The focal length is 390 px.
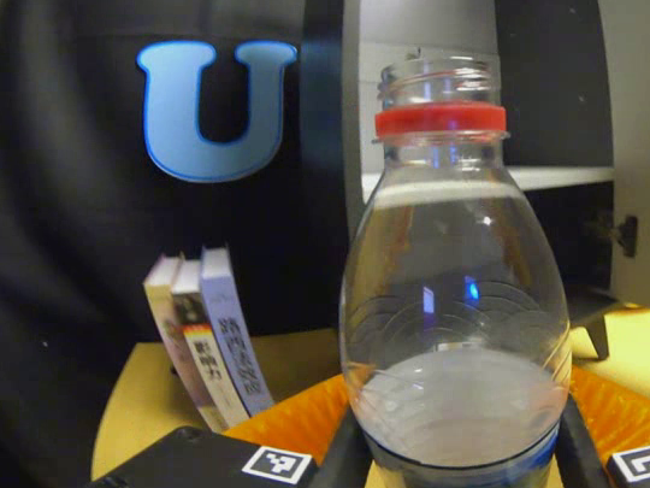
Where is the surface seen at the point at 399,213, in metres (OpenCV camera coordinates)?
(0.017, -0.008, 0.086)

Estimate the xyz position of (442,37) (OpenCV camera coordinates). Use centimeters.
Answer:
(18.2, -40.5, 55.7)

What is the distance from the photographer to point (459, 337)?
0.08m

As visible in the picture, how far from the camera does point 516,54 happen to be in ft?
1.73

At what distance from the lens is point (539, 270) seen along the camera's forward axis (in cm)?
7.9

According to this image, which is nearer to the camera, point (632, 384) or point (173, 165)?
point (632, 384)

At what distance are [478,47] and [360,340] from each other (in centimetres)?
68.7

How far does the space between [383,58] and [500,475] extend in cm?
62.3

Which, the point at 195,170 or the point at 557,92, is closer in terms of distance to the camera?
the point at 557,92

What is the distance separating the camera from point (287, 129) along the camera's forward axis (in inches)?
27.95

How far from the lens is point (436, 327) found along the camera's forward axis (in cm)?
7.9

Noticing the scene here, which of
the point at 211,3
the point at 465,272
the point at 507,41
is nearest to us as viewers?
the point at 465,272

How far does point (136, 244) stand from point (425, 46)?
2.205 feet

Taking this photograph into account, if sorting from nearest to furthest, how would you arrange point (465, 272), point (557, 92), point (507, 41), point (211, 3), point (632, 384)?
1. point (465, 272)
2. point (632, 384)
3. point (557, 92)
4. point (507, 41)
5. point (211, 3)

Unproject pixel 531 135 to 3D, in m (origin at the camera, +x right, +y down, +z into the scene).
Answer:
(0.333, -0.200, 0.540)

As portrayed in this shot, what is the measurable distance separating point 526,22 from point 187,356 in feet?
2.43

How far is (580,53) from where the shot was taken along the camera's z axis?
1.257 feet

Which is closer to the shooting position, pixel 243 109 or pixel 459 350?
pixel 459 350

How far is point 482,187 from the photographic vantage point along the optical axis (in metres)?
0.08

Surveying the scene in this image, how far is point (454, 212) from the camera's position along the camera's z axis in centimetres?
8.0

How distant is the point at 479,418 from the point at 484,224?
53mm

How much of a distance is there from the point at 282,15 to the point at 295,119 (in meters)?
0.26

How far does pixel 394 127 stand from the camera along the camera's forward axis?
0.276 feet
